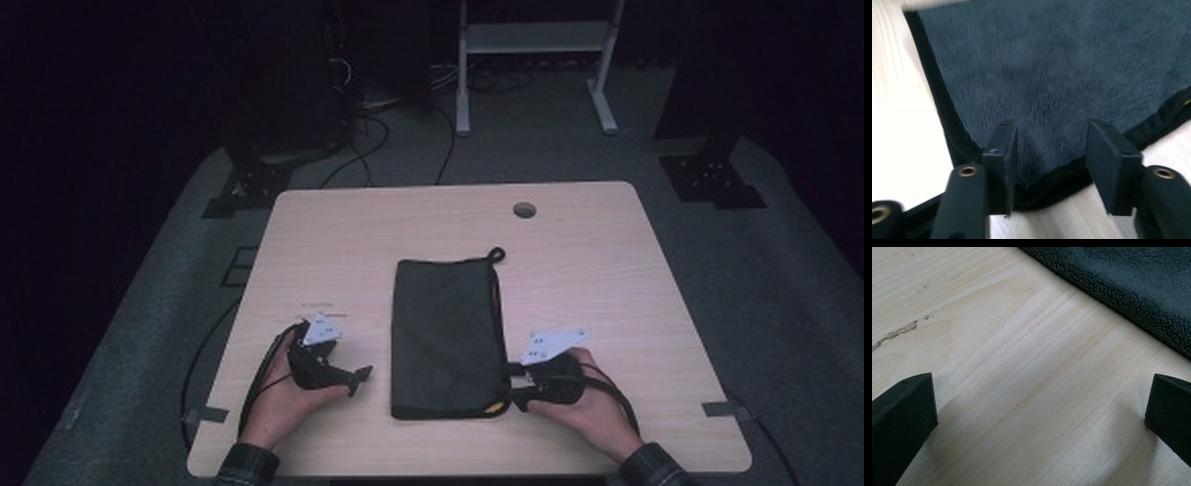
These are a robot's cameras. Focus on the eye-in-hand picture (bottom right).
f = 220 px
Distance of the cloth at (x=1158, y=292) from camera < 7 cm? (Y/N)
N
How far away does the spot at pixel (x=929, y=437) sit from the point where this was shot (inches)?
Close to 3.6 in.
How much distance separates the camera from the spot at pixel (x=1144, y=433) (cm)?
Estimated at 9.7 cm.
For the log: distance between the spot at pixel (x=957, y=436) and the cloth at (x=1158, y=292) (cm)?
roughly 13.1 cm
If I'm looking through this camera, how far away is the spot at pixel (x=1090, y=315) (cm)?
12.6 cm from the camera.
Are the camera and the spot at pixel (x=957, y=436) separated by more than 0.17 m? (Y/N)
N
